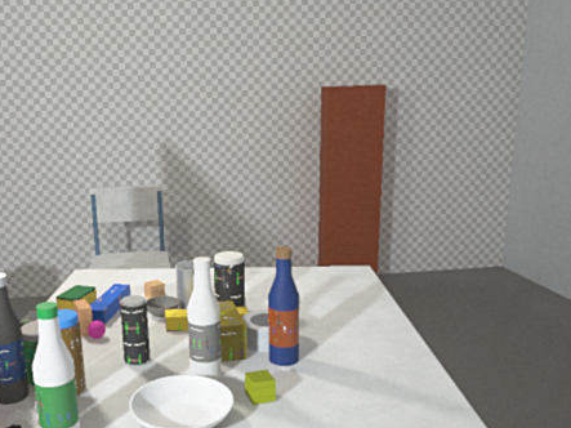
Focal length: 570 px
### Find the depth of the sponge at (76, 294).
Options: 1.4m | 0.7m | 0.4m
1.4m

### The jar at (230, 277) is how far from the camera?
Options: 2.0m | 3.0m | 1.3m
1.3m

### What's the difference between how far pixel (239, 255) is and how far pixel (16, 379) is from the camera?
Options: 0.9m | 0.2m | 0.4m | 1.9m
0.4m

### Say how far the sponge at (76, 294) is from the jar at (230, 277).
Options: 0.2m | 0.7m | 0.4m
0.4m

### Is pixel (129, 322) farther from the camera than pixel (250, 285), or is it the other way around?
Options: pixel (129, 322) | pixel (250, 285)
pixel (250, 285)

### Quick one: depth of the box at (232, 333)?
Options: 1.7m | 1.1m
1.1m

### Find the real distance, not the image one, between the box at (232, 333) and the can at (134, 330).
0.2m

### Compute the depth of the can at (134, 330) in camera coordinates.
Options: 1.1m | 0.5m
1.1m

